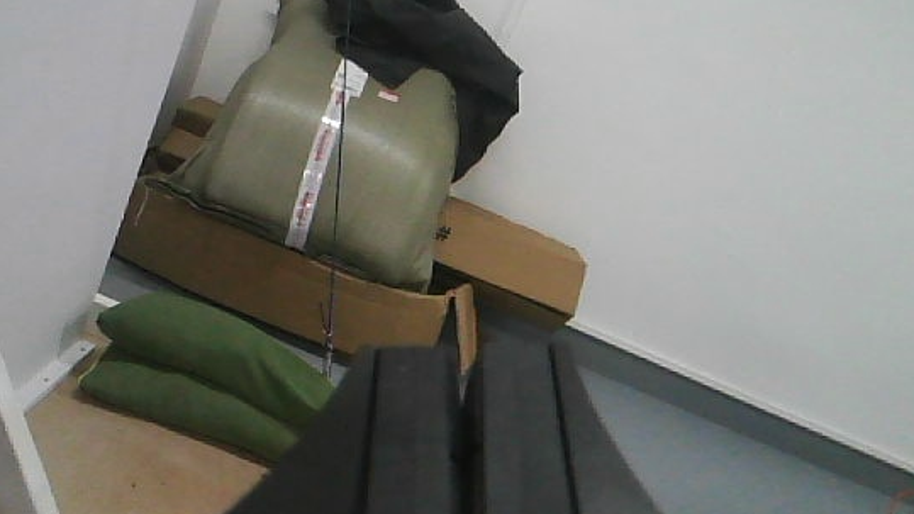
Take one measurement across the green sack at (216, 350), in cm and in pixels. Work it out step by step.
Real size ≈ 12.8 cm
Opposite edges: (203, 380), (233, 315)
Apparent size = √((233 − 203)² + (380 − 315)²) = 72 px
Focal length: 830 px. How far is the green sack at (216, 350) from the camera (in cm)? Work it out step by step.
Distance = focal length × real size / apparent size = 830 × 12.8 / 72 = 147.6 cm
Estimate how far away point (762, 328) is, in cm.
252.0
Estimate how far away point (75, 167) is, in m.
1.27
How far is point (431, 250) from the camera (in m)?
2.02
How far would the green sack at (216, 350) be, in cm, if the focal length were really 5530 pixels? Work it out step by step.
Distance = focal length × real size / apparent size = 5530 × 12.8 / 72 = 983.1 cm
